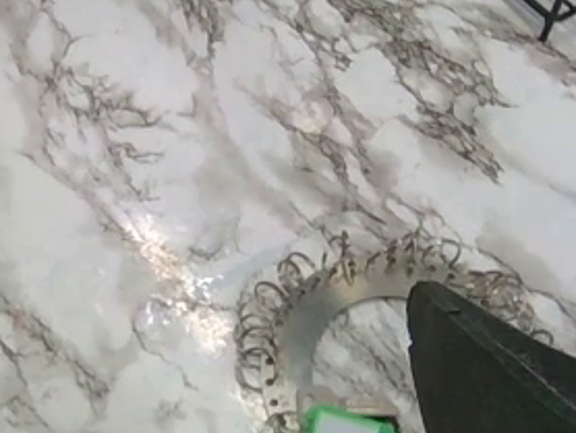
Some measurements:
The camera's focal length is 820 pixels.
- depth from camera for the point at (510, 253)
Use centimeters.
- 48.1 cm
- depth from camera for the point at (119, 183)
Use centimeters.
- 50.5 cm
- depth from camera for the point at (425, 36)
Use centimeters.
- 55.5 cm
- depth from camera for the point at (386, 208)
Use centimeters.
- 49.6 cm
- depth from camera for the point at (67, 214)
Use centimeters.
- 49.5 cm
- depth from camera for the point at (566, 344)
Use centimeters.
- 45.6 cm
